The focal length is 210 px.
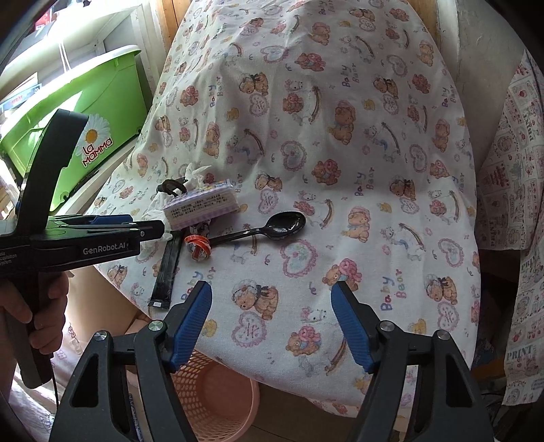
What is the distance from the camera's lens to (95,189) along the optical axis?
34.9 cm

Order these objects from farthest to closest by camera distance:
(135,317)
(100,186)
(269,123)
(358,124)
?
1. (135,317)
2. (100,186)
3. (269,123)
4. (358,124)

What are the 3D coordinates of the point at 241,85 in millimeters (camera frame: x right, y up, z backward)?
(-35, 169, -203)

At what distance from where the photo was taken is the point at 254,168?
24.8 centimetres

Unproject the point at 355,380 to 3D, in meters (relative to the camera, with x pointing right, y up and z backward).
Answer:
(0.056, -0.101, -0.105)

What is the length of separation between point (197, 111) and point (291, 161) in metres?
0.149

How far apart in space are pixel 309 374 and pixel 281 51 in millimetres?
307

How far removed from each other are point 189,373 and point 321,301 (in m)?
0.477

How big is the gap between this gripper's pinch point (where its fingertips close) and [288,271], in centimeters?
4.4

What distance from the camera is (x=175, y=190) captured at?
24.6 cm

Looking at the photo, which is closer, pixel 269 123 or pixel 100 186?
pixel 269 123

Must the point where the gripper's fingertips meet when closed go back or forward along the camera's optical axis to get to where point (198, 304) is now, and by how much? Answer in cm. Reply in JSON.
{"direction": "back", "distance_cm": 3.6}

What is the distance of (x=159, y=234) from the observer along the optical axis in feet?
0.612

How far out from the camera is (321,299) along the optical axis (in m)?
0.151

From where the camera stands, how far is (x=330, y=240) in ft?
0.604

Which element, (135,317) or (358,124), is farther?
(135,317)

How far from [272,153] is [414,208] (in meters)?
0.182

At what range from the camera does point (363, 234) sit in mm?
182

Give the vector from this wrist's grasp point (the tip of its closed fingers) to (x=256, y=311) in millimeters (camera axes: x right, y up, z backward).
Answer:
(-13, -27, -23)

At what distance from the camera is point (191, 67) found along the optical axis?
23.6 centimetres

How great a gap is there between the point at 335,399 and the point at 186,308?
0.116 m

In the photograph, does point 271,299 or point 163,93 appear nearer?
point 271,299

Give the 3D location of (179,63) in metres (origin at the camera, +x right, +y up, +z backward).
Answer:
(-0.179, 0.322, -0.280)

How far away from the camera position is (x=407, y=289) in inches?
5.60

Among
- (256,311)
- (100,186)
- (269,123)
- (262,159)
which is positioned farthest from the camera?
(100,186)

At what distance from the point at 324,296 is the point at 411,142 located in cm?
21.2

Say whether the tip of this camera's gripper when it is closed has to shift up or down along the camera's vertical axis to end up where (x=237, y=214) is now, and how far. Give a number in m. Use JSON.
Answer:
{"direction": "up", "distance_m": 0.052}
